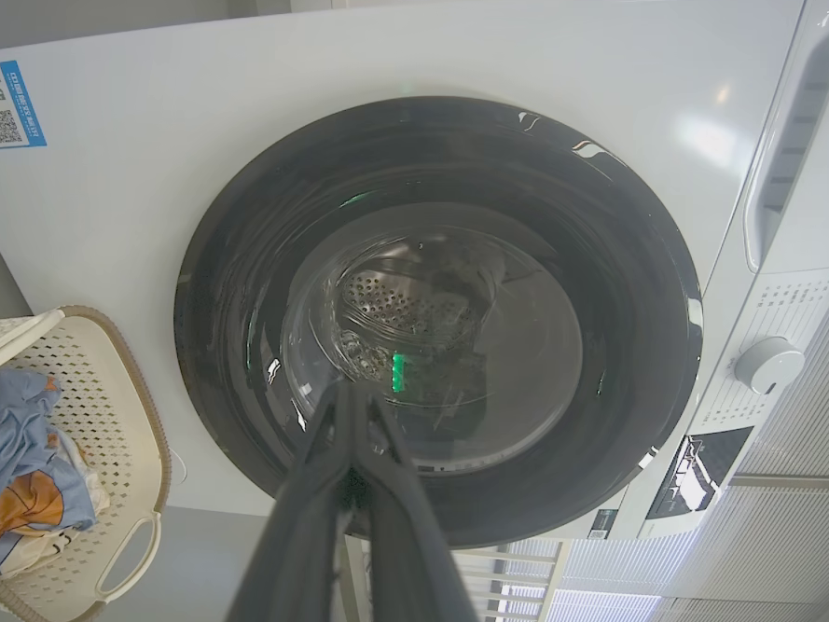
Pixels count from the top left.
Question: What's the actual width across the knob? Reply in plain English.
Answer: 50 mm wide.

